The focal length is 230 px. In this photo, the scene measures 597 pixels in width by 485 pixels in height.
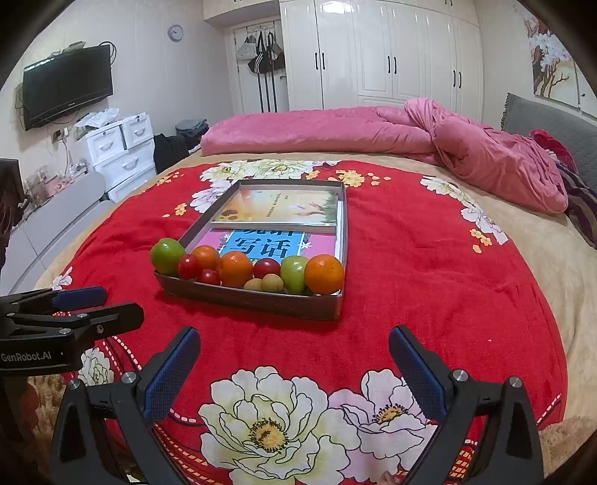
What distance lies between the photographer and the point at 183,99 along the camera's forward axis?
1.80 meters

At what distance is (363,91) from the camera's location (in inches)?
77.54

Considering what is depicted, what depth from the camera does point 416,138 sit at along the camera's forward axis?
25.24 inches

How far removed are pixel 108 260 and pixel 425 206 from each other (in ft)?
1.95

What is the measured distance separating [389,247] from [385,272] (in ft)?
0.17

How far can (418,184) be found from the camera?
440 mm

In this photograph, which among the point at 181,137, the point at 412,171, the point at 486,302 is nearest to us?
the point at 486,302

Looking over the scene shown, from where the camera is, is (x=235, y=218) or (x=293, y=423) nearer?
(x=293, y=423)

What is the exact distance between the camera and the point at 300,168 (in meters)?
0.55

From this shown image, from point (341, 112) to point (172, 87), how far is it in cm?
190.4

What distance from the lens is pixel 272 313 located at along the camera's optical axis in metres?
0.23

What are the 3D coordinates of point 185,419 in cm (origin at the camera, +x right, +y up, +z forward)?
(-9.8, -14.0, 14.8)

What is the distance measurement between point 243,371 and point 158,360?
0.13 m

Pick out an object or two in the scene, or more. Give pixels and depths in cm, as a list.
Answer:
- pink quilt (335, 130): 70.3 cm

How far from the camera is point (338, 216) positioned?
1.172ft

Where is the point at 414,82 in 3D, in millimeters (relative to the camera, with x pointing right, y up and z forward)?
(1322, 1992, 1712)

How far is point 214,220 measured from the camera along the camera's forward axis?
1.191 feet

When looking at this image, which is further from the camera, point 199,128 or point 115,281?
point 199,128
